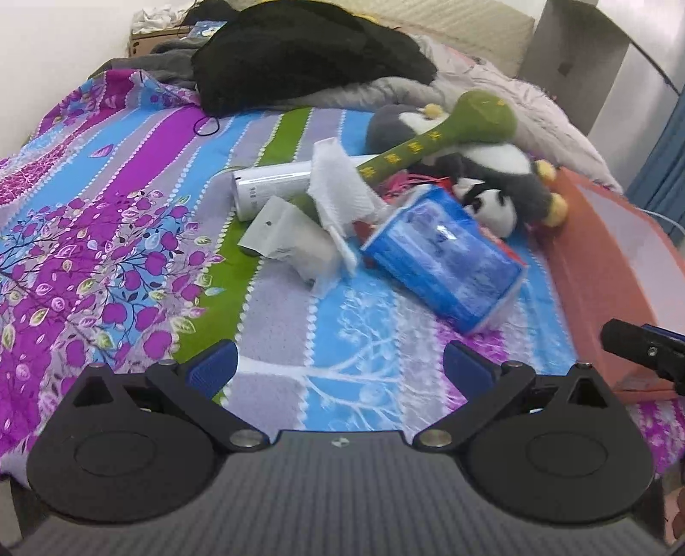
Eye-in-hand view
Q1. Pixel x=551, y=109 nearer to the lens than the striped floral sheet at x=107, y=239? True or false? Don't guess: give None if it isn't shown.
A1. false

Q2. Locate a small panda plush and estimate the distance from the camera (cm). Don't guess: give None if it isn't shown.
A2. x=492, y=205, 30.7 centimeters

